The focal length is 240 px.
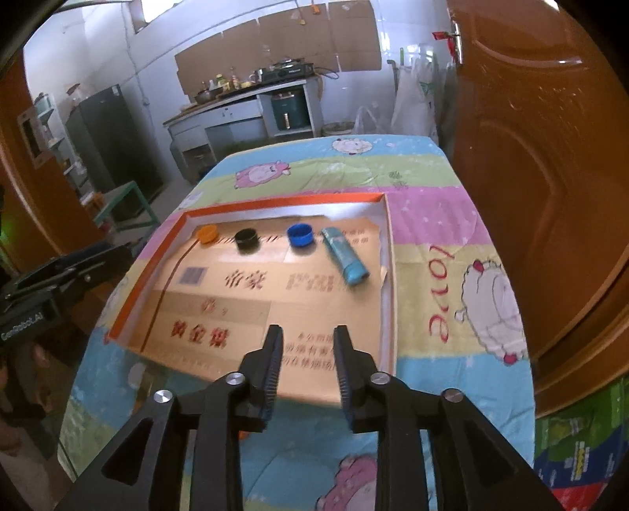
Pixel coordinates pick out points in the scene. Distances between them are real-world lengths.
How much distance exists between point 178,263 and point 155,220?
152.9 cm

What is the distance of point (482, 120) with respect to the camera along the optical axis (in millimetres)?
504

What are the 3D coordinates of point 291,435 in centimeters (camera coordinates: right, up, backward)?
(-1.4, -12.3, -14.8)

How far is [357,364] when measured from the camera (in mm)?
89

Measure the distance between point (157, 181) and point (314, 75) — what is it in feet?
6.949

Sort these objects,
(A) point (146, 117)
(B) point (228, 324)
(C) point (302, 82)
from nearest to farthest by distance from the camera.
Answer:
(B) point (228, 324) → (C) point (302, 82) → (A) point (146, 117)

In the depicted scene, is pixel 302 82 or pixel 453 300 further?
pixel 302 82

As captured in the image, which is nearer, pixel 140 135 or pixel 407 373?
pixel 407 373

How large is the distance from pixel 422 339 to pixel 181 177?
2.945m

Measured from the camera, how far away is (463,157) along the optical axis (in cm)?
71.9

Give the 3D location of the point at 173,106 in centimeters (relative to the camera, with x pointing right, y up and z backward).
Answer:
(-139.5, 165.2, -176.2)

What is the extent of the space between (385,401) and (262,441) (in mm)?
133

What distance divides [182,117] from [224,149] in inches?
18.57

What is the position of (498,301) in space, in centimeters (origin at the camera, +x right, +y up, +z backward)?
(18.3, -3.2, -18.3)

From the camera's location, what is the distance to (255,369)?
0.276 ft

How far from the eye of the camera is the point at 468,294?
0.197 m

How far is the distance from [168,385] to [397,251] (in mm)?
275

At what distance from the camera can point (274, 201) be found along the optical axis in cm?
30.4

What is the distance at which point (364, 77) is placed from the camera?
1402 millimetres

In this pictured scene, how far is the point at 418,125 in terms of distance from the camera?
3.474 feet

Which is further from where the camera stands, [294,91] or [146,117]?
[146,117]

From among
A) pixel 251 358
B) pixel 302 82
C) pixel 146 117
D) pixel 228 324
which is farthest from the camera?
pixel 146 117

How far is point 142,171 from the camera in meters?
2.065
